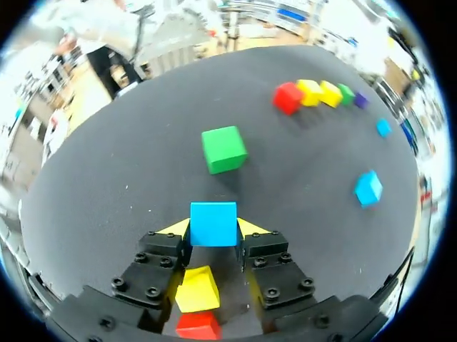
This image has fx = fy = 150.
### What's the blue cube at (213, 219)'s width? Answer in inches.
1.2in

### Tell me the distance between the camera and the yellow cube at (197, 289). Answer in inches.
3.2in

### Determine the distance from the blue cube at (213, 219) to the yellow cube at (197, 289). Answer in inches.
2.2in

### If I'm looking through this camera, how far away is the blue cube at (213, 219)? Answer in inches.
3.6in

